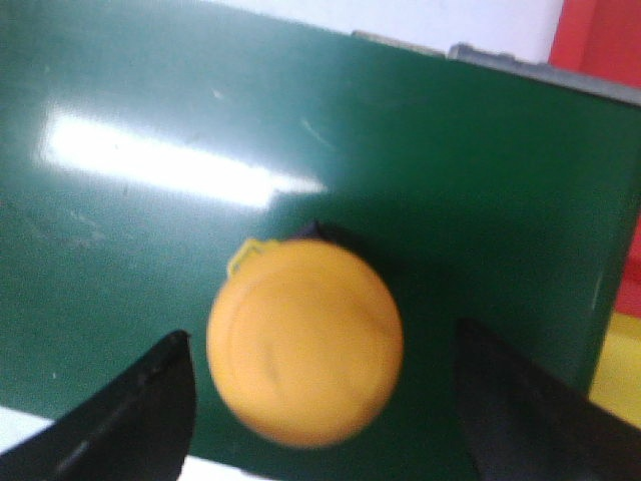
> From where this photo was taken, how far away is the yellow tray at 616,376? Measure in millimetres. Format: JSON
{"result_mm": 234}
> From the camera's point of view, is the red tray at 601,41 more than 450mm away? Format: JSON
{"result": false}
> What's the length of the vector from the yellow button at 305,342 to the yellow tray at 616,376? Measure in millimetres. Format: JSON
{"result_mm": 205}
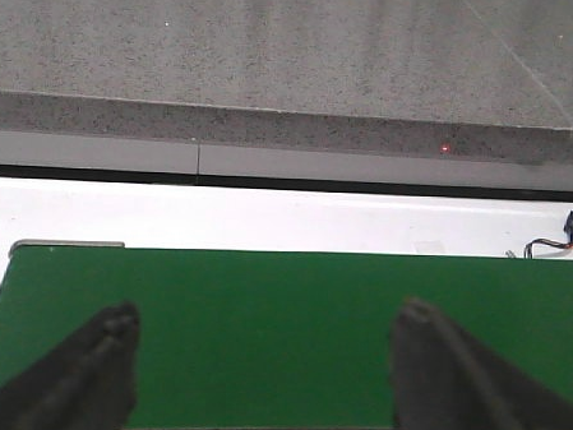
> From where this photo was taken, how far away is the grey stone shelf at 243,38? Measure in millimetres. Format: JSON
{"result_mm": 719}
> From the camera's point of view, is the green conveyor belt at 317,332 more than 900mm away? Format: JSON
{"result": false}
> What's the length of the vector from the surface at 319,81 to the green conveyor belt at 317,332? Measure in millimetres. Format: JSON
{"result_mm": 323}
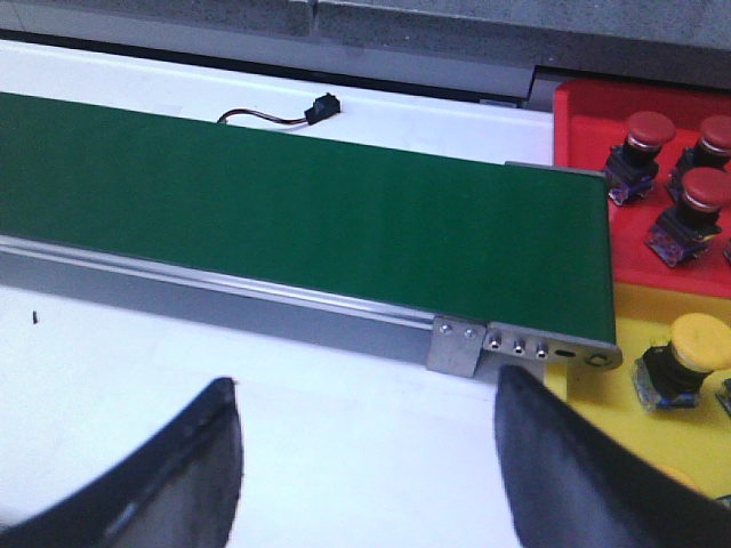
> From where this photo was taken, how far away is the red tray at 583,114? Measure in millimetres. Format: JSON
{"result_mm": 577}
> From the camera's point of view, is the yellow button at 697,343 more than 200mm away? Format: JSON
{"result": true}
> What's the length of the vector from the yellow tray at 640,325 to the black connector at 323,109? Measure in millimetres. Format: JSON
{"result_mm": 355}
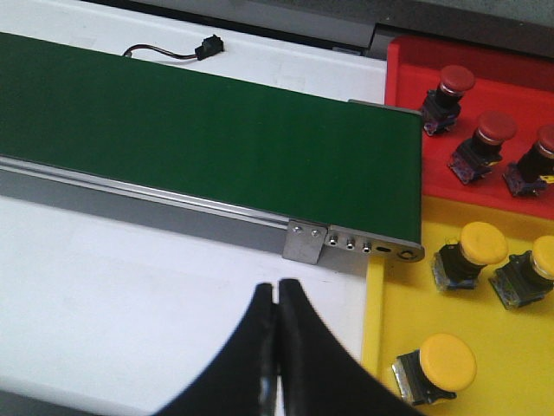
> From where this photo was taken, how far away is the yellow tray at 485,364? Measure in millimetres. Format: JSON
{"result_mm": 365}
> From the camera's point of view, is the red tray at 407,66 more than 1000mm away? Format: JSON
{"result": false}
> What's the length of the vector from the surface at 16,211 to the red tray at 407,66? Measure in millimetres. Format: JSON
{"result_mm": 494}
